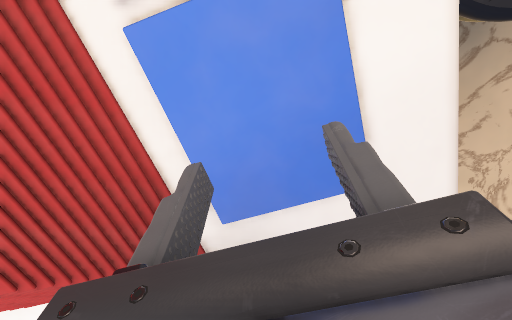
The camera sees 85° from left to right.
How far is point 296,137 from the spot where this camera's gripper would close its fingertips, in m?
0.09

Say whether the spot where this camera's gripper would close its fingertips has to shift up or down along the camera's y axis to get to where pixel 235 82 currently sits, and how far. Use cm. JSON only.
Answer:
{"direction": "up", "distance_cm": 5.9}

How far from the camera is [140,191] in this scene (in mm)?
258

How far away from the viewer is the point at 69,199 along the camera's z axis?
0.23m

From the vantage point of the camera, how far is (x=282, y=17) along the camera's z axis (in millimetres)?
191

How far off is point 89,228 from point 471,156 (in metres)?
1.29

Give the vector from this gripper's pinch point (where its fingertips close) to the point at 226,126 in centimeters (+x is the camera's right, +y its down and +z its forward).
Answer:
(-2.9, -2.7, 7.4)

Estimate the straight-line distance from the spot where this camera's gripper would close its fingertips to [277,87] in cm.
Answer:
8.1

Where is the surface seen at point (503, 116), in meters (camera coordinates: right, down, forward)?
(0.890, -0.156, 1.000)

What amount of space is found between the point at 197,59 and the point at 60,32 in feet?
0.32

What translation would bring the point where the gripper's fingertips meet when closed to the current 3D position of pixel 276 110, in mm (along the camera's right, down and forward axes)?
(12, -39, 67)

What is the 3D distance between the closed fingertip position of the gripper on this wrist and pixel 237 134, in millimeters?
82

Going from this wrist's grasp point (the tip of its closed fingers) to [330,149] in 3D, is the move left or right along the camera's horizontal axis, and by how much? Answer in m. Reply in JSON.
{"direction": "right", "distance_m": 0.030}

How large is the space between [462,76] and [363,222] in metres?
1.14

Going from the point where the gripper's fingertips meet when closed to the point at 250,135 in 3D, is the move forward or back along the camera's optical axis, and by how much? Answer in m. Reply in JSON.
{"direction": "forward", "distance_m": 0.077}

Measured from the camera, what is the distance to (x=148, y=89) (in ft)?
0.73

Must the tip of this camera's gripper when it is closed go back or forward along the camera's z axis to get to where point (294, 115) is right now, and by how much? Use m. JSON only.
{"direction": "forward", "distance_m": 0.068}

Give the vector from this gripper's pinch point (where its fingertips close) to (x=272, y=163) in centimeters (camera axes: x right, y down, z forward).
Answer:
(1.0, 0.4, 9.0)

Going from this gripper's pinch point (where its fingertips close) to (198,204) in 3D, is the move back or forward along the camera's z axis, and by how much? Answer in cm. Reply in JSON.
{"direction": "back", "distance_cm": 1.9}

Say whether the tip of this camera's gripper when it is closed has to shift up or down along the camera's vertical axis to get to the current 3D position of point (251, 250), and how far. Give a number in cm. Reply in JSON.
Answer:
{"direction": "down", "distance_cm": 2.2}
